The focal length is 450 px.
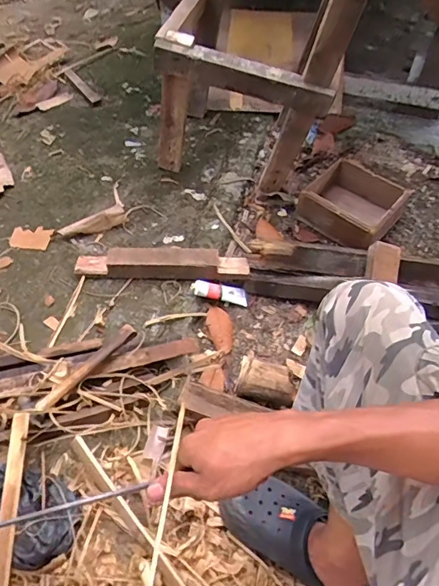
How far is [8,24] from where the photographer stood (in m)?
1.736

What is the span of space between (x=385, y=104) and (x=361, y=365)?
1.426 metres

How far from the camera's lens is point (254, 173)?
1.360 m

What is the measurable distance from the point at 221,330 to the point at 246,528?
1.350 ft

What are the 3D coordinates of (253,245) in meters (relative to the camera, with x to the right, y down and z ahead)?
(0.079, -0.111, 1.059)

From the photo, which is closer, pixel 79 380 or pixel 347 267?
pixel 79 380

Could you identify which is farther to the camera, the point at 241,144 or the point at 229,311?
the point at 241,144

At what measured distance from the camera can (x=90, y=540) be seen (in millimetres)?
731

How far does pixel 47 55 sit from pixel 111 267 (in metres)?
0.995

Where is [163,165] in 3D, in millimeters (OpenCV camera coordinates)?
(-159, -358, 1280)

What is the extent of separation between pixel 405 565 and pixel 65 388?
598 millimetres

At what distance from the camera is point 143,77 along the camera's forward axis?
1534 mm

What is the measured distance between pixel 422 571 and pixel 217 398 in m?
0.454

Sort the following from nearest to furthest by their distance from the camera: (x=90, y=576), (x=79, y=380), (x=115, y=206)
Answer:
(x=90, y=576)
(x=79, y=380)
(x=115, y=206)

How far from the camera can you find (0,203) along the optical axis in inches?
46.91

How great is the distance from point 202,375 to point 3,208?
699 mm

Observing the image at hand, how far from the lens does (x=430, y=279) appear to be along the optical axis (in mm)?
1091

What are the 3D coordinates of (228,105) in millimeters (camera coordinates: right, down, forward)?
(29, -603, 1461)

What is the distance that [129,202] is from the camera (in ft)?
4.061

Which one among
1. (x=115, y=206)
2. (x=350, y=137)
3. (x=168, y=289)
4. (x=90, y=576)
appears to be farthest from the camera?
(x=350, y=137)

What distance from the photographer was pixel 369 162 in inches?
60.01

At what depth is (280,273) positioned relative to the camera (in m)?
1.076
